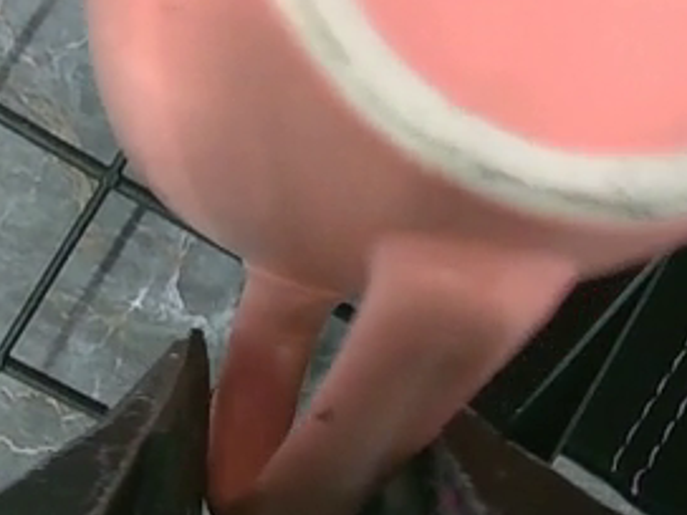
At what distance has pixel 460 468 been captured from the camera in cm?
9.6

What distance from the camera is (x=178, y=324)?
194 millimetres

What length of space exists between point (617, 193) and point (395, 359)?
0.087ft

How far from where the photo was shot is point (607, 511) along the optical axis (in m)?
0.088

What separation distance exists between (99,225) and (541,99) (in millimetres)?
132

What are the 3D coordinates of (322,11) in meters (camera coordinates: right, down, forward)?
(-0.002, -0.017, 0.069)

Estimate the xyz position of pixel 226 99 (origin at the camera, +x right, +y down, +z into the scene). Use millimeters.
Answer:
(-10, -13, 82)

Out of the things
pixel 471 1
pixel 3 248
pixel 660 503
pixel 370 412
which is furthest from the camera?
pixel 3 248

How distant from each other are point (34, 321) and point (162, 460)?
3.82 inches

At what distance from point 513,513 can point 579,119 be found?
1.35 inches

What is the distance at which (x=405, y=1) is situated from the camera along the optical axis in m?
0.070

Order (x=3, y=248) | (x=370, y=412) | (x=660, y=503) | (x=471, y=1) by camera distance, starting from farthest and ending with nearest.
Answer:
1. (x=3, y=248)
2. (x=660, y=503)
3. (x=370, y=412)
4. (x=471, y=1)

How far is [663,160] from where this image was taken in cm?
7.4

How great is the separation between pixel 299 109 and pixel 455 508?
0.038m

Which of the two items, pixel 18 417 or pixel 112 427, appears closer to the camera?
pixel 112 427

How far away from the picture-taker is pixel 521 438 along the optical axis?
14.3 cm

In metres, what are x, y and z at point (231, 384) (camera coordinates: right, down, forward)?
(-0.014, 0.016, 0.121)

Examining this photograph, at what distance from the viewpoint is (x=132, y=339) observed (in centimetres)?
19.2

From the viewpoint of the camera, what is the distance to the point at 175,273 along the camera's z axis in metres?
0.193

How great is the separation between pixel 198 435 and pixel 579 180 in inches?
2.47

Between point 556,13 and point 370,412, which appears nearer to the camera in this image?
point 556,13

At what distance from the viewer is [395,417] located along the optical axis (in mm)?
96

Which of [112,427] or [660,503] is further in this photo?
[660,503]
